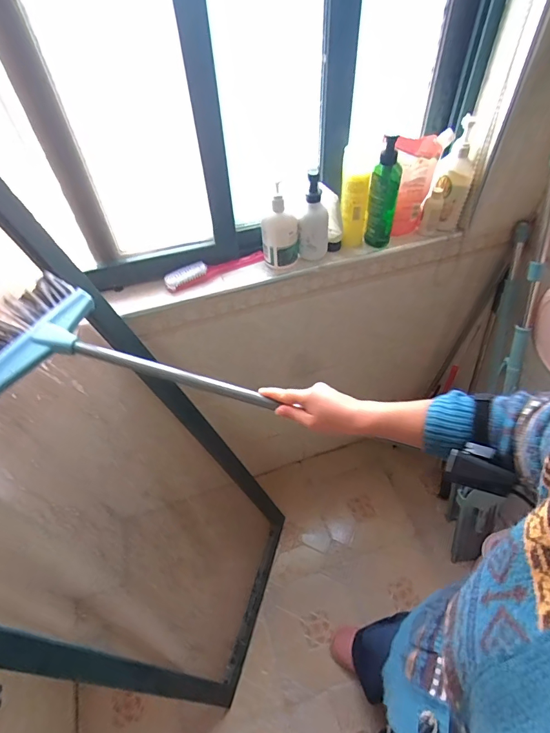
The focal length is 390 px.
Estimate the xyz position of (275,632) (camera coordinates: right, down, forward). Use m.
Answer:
(0.003, 0.844, 1.250)

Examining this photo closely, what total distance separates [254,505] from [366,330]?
0.735m

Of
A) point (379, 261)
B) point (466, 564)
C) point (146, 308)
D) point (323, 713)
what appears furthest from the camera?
point (466, 564)

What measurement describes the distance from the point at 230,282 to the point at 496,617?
29.38 inches

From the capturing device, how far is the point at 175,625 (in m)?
0.998

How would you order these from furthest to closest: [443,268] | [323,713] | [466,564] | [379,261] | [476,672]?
[466,564]
[323,713]
[443,268]
[379,261]
[476,672]

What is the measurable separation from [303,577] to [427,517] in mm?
496

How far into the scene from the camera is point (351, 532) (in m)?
1.460

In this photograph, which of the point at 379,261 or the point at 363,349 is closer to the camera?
the point at 379,261

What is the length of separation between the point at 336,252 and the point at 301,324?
0.198m

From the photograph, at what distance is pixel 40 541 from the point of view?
68.5 cm

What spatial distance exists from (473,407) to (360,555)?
1123 millimetres

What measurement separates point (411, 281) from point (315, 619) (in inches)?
42.55

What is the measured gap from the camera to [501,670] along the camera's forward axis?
25.6cm

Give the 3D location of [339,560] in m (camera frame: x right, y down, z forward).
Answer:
(0.229, 0.692, 1.407)

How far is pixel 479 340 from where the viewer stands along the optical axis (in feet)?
4.122

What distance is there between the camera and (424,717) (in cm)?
38.8

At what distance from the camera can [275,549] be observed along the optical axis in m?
1.438

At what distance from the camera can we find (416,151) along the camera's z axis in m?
0.793

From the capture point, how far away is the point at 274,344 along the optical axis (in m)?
1.049

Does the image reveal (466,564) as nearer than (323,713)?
No

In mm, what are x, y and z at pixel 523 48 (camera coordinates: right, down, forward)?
(474, -606, 751)

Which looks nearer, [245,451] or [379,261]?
[379,261]
